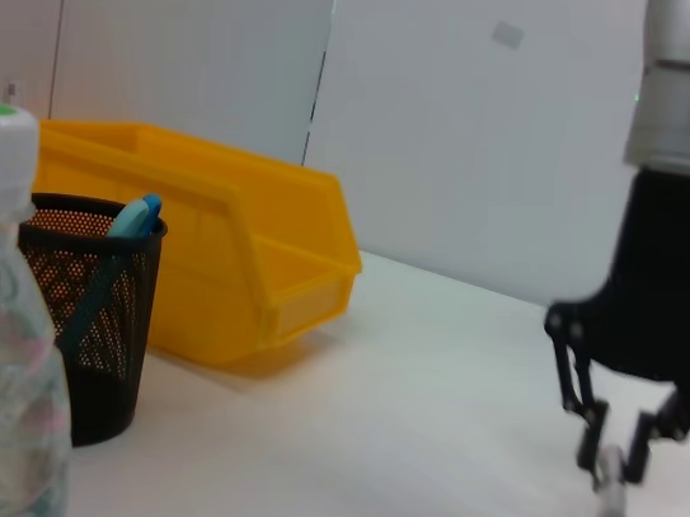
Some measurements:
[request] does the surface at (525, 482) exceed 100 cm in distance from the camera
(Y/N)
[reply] N
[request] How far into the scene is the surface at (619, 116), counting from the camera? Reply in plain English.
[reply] In this image, the depth of the surface at (619, 116) is roughly 78.7 cm.
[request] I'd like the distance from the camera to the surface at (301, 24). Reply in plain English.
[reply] In this image, the depth of the surface at (301, 24) is roughly 82.7 cm.
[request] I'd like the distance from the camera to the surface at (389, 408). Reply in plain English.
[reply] Relative to the camera, the surface at (389, 408) sits at a depth of 48.9 cm.
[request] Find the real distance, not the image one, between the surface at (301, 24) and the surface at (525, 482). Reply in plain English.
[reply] As the crow flies, the surface at (301, 24) to the surface at (525, 482) is 56.1 cm.
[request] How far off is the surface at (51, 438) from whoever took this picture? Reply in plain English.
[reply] The surface at (51, 438) lies at roughly 15.4 cm from the camera.
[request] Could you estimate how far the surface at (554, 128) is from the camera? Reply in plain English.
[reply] The surface at (554, 128) lies at roughly 80.9 cm from the camera.
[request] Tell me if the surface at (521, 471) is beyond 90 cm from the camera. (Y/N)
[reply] N
